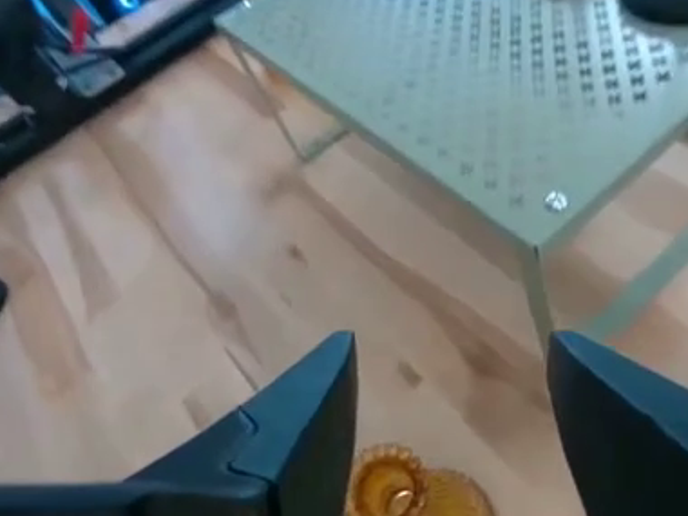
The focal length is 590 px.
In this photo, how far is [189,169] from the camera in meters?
0.58

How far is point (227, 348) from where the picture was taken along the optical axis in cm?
43.2

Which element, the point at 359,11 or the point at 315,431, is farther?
the point at 359,11

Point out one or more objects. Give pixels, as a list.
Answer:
- amber glass holder (413, 513)

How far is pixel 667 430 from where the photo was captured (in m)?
0.07

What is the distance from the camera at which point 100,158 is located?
0.64 m

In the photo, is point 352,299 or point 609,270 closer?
point 609,270

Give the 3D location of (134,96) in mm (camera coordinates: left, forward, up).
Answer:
(235, 699, 183)

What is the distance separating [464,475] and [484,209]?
0.16 metres

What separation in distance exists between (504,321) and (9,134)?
602 millimetres

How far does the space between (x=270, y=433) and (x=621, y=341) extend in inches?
12.39

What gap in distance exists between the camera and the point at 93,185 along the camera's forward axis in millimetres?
616

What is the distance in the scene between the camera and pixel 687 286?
0.34 m

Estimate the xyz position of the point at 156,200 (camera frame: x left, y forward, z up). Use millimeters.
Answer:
(171, 566, 53)

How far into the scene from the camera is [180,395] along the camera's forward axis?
42.2 centimetres

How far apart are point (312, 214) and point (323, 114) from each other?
0.12 meters

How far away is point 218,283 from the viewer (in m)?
0.47

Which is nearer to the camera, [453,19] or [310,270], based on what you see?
[453,19]
